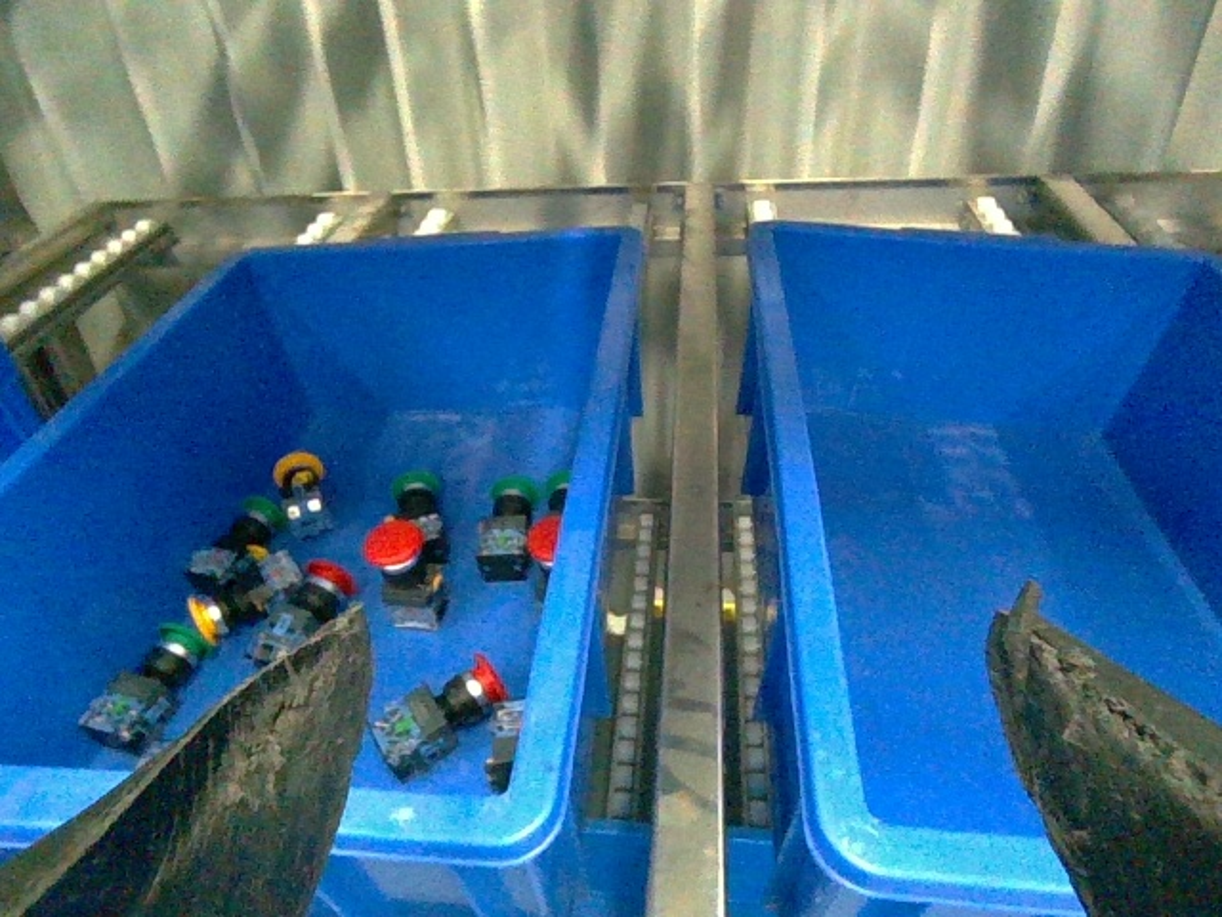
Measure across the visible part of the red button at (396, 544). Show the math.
Actual size ≈ 4.0 cm
Opposite edges: (365, 544), (424, 544)
Size in the image = 424 - 365 = 59 px
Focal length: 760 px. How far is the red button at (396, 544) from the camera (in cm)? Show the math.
Depth = focal length * actual size / size in the image = 760 * 4.0 / 59 = 51.5 cm
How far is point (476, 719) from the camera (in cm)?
46.1
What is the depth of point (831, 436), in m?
0.691
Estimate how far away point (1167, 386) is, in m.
0.597
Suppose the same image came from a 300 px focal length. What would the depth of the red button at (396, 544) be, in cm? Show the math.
Depth = focal length * actual size / size in the image = 300 * 4.0 / 59 = 20.3 cm
